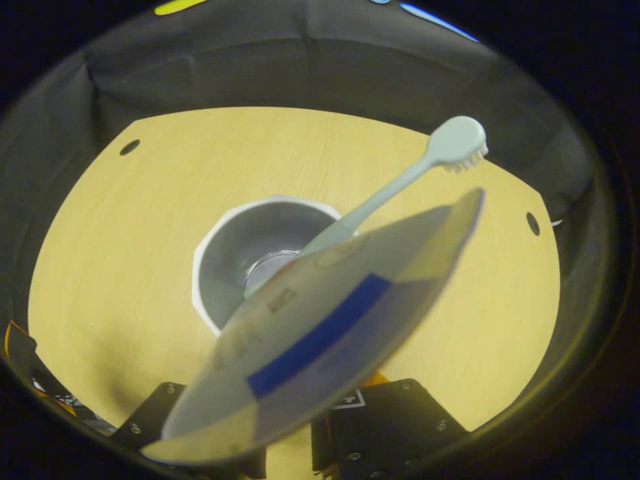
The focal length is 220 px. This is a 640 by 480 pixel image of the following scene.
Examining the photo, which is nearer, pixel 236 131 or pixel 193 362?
pixel 193 362

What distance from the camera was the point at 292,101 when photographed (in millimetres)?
425

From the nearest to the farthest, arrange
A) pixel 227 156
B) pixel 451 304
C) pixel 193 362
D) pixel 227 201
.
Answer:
1. pixel 193 362
2. pixel 451 304
3. pixel 227 201
4. pixel 227 156

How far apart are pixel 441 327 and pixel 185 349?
26.1 centimetres

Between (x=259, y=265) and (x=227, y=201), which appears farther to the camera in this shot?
(x=227, y=201)

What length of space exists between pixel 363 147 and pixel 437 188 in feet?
0.42

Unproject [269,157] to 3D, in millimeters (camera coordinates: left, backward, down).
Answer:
(65, -281, -132)

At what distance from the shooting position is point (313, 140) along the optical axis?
307 mm

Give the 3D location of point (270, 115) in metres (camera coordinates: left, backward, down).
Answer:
(0.079, -0.345, -0.268)

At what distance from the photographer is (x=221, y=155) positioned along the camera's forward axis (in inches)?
11.13

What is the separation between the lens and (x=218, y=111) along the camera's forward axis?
0.36 meters

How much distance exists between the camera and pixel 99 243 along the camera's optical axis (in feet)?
0.66

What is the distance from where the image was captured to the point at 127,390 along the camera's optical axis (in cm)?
11.4

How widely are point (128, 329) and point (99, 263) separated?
0.13 meters

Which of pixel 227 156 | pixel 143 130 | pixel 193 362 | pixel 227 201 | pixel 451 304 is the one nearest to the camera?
pixel 193 362

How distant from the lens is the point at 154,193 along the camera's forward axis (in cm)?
24.4

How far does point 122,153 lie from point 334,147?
46.0 cm

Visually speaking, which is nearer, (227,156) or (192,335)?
(192,335)

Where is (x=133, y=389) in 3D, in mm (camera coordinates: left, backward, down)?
(203, -118, 191)

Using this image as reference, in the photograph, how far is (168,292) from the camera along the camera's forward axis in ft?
0.60

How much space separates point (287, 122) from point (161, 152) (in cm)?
23.3

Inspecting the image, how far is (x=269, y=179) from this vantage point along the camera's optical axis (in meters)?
0.26

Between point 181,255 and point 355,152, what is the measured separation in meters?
0.28
